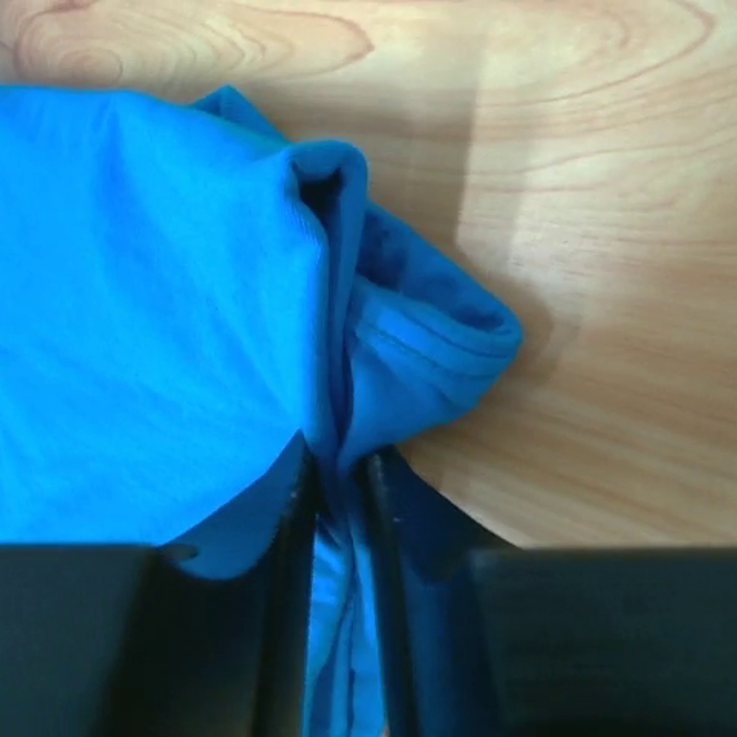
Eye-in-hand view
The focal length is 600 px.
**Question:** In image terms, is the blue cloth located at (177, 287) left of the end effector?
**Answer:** Yes.

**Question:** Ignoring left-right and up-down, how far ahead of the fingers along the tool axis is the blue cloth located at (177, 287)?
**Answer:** 1.5 in.

